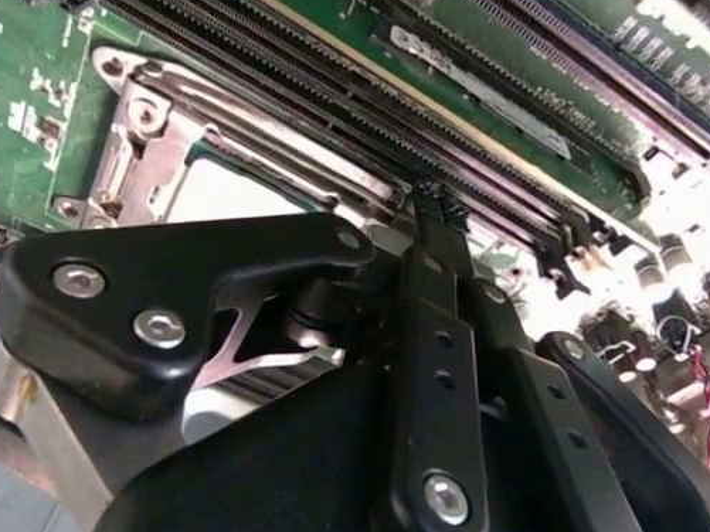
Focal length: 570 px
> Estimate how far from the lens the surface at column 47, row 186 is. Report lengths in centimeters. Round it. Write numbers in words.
Seventeen centimetres.
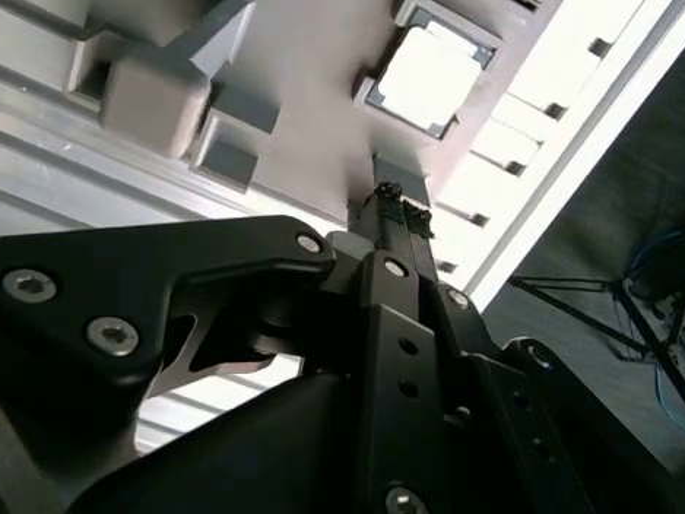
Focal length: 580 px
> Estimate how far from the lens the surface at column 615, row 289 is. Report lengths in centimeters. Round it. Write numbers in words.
One hundred twenty-five centimetres.
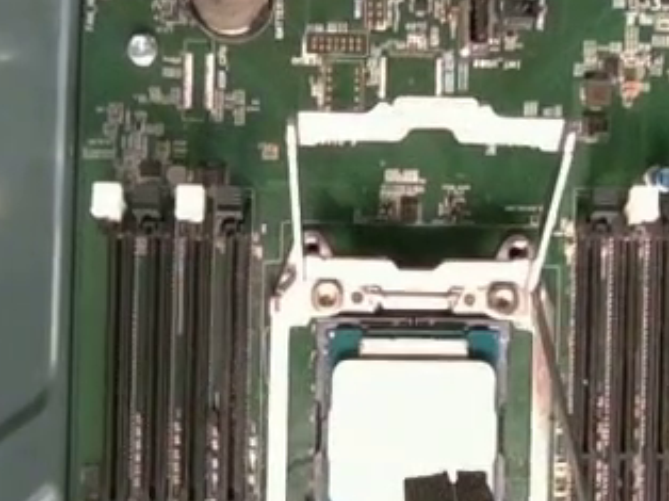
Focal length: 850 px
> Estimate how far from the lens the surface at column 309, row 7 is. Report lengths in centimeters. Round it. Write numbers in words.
Twenty-two centimetres.
